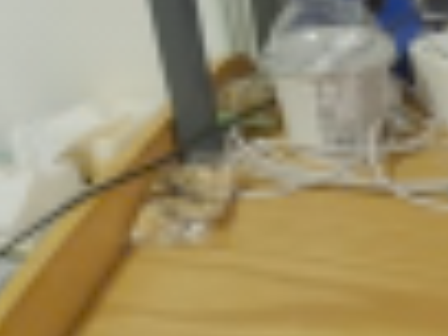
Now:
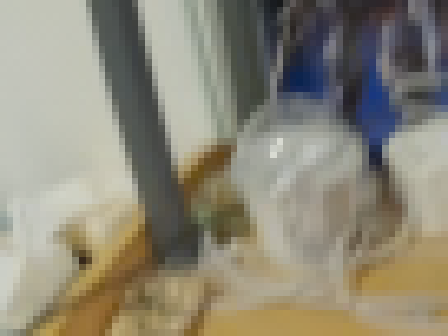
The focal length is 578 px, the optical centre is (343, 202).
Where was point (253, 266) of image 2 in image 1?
[283, 158]
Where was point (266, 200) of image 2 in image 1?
[304, 83]
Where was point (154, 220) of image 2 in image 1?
[180, 117]
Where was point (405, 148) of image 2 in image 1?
[430, 47]
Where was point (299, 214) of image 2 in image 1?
[336, 98]
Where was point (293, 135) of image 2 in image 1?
[324, 29]
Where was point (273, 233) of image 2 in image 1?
[304, 126]
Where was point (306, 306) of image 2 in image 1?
[339, 193]
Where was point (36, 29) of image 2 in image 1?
out of view
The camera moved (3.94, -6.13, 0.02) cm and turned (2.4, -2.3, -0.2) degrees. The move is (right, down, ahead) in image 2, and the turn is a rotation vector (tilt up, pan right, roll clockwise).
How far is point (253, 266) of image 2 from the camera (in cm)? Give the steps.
Match in image 1: (283, 158)
Lens distortion: small
Corrected for the turn = (283, 158) rotated by (-2.4, 2.3, 0.2) degrees = (307, 182)
Shift in y = 182 − 266 = -84 px
Pixels from centre = 182 − 202 = -20 px
Depth = (focal length × move down − pixels from centre × move ahead) ÷ shift = (578 × (-6.13) − (-20) × 0.02) ÷ (-84) = (-3543.14 − (-0.4)) ÷ (-84) = -3542.74 ÷ (-84) = 42.2 cm
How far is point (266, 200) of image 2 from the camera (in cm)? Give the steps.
Match in image 1: (304, 83)
Lens distortion: small
Corrected for the turn = (304, 83) rotated by (-2.4, 2.3, 0.2) degrees = (328, 108)
Shift in y = 108 − 200 = -92 px
Pixels from centre = 108 − 202 = -94 px
Depth = (focal length × move down − pixels from centre × move ahead) ÷ shift = (578 × (-6.13) − (-94) × 0.02) ÷ (-92) = (-3543.14 − (-1.88)) ÷ (-92) = -3541.26 ÷ (-92) = 38.5 cm
